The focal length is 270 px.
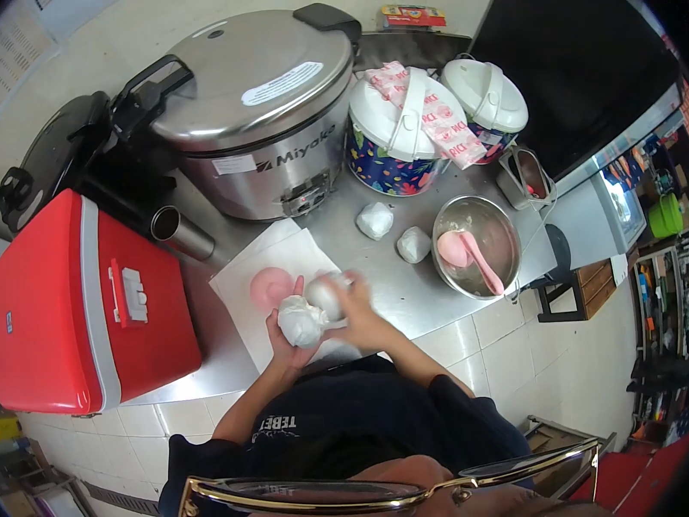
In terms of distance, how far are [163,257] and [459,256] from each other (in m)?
0.649

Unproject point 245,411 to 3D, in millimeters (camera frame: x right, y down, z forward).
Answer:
(-154, 245, 353)

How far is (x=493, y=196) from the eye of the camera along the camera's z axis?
672 millimetres

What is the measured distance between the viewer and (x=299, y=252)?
0.586 m

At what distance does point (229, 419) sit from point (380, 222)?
498 mm

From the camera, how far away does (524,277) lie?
0.635 meters

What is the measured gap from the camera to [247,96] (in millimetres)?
277

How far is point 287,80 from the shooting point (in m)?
0.286

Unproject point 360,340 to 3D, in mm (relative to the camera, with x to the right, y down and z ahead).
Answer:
(25, 123, 389)

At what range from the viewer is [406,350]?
0.375 metres

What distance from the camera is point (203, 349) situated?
1.763 feet

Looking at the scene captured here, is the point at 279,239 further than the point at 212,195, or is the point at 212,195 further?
the point at 279,239

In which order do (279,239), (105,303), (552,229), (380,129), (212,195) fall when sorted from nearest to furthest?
(105,303)
(380,129)
(212,195)
(279,239)
(552,229)

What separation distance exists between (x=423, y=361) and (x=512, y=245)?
14.87 inches

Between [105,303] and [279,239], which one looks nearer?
[105,303]

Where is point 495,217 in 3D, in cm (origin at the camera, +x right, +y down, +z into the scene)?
(36.6, -9.9, 56.1)

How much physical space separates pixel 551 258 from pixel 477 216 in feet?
1.090

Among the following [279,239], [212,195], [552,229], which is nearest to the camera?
[212,195]

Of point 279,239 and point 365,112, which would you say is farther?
point 279,239

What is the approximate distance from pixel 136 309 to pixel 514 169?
88.2 cm

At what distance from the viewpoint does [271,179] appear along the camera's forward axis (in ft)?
1.753

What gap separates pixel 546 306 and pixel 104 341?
74.19 inches

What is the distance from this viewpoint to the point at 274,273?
534 millimetres
